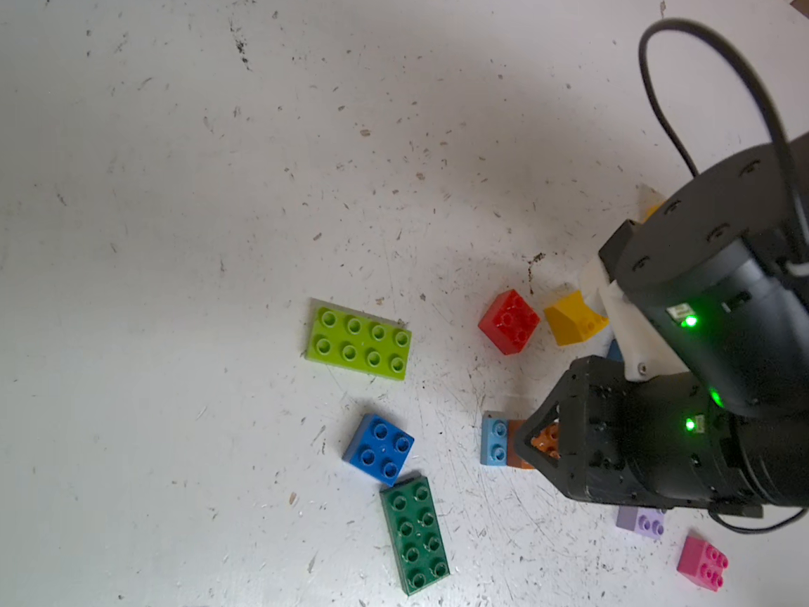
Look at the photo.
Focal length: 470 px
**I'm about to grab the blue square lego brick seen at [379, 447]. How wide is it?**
Roughly 35 millimetres.

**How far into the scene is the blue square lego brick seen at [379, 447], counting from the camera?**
It's 286 millimetres away.

